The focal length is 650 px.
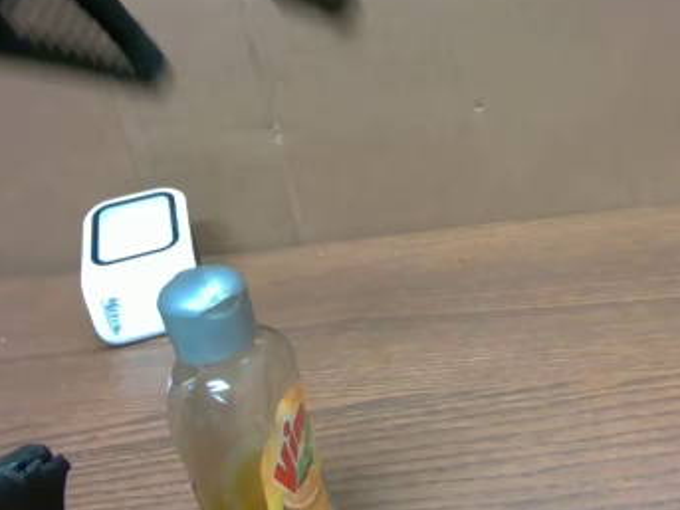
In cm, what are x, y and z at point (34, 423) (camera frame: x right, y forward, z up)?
(-21.2, 47.5, -11.8)

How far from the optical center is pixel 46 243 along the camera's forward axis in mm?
721

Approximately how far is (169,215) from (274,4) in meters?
0.206

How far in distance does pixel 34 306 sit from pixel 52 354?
0.392 ft

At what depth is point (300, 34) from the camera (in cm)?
57.8

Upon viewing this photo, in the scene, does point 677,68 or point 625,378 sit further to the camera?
point 677,68

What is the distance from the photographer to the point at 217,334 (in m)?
0.227

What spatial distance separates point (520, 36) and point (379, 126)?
0.150 metres

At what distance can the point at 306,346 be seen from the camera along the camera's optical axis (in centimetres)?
49.2

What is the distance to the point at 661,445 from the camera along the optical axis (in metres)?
0.327

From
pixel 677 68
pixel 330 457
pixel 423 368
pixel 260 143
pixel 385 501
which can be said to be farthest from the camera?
pixel 260 143

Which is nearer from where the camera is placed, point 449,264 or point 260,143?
point 449,264

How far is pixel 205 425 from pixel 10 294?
0.548 metres

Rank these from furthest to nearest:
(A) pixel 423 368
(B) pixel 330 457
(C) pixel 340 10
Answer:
(A) pixel 423 368 → (B) pixel 330 457 → (C) pixel 340 10

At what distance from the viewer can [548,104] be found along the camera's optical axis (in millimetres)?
568

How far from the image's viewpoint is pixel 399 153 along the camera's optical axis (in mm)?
614

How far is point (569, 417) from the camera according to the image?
0.362 meters

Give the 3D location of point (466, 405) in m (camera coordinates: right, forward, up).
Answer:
(0.079, 0.391, -0.093)

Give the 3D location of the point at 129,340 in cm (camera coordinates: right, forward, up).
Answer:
(-17.0, 54.8, -7.0)

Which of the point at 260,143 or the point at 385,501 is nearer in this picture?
the point at 385,501

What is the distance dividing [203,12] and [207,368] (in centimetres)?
44.0

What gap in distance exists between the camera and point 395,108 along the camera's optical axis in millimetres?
594

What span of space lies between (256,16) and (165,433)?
36.0 cm
